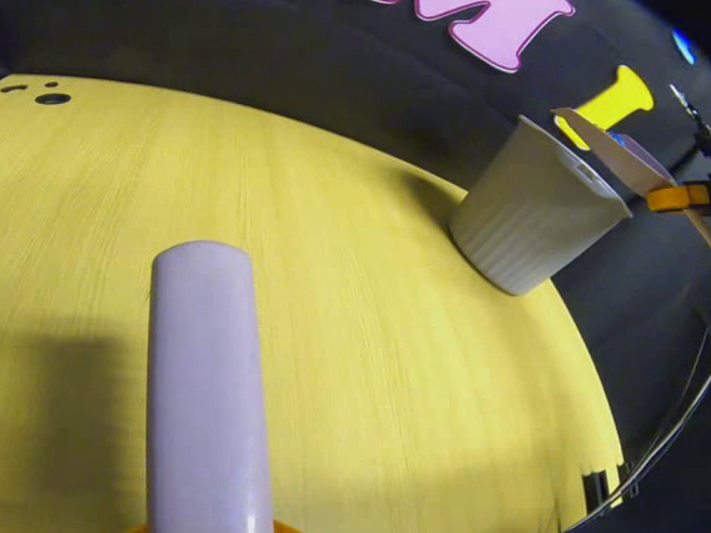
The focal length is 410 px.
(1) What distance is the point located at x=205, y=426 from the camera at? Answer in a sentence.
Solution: I'd estimate 99mm.
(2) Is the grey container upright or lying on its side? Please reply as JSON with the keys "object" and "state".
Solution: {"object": "grey container", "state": "upright"}
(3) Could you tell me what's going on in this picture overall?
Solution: A yellow surface with a faint wood-like grain fills most of the view, with a pale lavender, rounded bar reaching in from the bottom edge. A light grey, tapered container stands near the far edge on the right. Behind it is a dark backdrop with a pink shape and a yellow shape on it that look like cut-out letters.
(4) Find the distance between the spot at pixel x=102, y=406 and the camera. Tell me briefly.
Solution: 187mm or so.
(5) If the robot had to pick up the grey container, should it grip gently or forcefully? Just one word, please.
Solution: Gently
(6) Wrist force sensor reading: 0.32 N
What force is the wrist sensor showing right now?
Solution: It reads 0.32 N.
